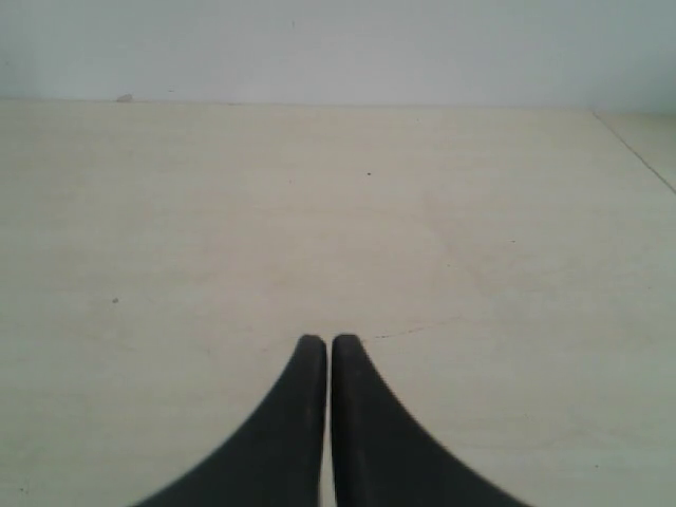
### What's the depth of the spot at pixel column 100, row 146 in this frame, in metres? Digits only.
0.561

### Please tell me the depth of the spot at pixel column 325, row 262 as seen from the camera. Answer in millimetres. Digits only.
414

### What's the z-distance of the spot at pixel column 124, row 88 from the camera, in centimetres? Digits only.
65.6

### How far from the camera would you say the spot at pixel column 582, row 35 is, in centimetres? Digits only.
63.3

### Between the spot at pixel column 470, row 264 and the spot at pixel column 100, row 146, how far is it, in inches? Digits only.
15.9

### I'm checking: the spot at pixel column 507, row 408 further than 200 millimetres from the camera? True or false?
True

